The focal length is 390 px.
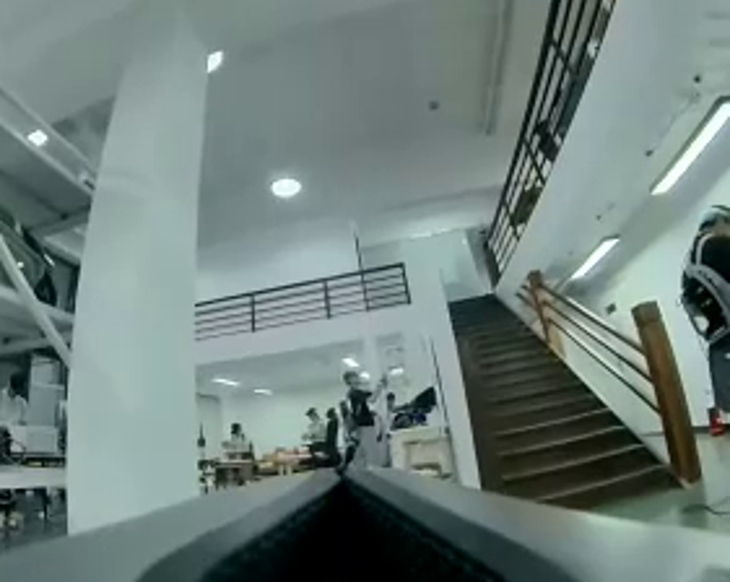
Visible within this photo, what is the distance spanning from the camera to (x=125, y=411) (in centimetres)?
76.5

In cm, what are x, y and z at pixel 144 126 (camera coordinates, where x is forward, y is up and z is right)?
(98.2, 48.5, -63.8)

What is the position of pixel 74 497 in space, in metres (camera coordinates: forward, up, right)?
(0.710, -0.492, -0.666)

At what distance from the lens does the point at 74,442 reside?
743mm

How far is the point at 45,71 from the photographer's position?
1440 mm

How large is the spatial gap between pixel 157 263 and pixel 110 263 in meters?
0.126

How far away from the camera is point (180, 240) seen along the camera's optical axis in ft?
3.473

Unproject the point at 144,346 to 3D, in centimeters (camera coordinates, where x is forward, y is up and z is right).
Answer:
(84.7, -13.7, -52.7)

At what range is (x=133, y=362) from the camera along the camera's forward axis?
805 millimetres

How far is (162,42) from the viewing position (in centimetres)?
112.1

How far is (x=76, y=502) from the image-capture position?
2.320ft

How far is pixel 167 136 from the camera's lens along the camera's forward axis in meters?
1.073

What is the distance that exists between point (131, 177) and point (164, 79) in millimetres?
422

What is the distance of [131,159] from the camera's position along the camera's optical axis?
0.936 m
